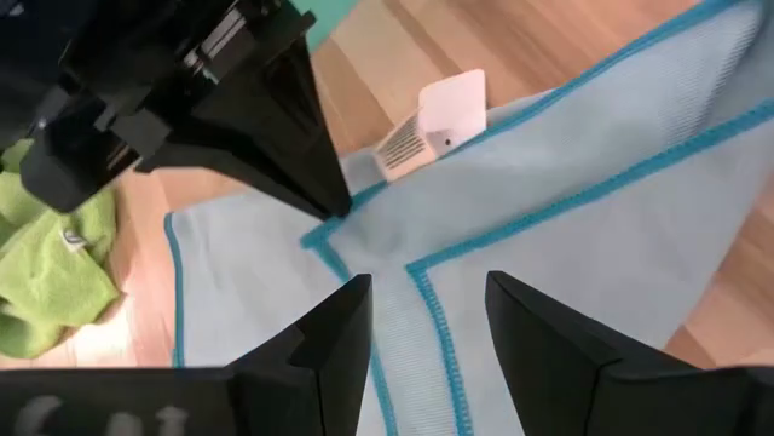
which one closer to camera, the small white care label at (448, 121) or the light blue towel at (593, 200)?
the light blue towel
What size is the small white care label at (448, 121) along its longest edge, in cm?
6.6 centimeters
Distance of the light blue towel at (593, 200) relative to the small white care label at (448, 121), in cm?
7.7 centimeters
